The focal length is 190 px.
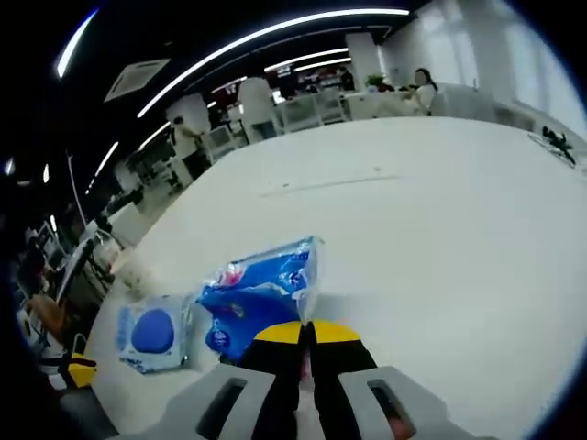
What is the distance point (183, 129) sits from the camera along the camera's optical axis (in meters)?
2.37

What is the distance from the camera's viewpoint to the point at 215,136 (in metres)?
2.39

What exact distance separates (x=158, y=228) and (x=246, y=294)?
1.849 ft

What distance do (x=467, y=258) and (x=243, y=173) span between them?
0.62m

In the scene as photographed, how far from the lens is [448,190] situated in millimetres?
266

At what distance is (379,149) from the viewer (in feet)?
1.50

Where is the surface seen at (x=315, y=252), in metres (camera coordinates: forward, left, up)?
(0.141, -0.009, -0.017)

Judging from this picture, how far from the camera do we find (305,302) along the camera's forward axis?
112 millimetres

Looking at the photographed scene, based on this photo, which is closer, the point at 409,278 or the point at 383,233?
the point at 409,278

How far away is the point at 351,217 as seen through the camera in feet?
0.93

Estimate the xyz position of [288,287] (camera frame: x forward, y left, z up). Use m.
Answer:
(0.122, 0.009, -0.038)

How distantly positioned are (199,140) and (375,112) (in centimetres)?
281.0

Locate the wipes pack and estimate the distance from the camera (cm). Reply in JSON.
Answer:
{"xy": [151, 333], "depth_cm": 19.1}

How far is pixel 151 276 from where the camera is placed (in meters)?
0.32

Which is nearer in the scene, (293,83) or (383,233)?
(383,233)

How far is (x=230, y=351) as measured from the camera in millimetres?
143

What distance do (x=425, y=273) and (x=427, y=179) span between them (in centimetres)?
21.8

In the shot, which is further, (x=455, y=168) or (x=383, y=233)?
(x=455, y=168)
